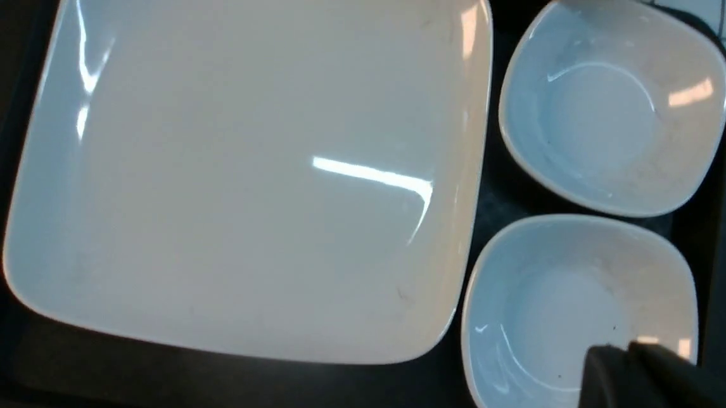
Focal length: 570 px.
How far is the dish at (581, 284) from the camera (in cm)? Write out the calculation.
Physical size ≈ 12.6 cm
Edges: (462, 328), (697, 340)
Apparent size = √((697 - 462)² + (340 - 328)²) = 235 px
Depth = focal length · physical size / apparent size = 570 · 12.6 / 235 = 30.6 cm
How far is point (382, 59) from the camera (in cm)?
33.3
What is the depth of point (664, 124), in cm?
34.3
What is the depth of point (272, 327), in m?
0.304
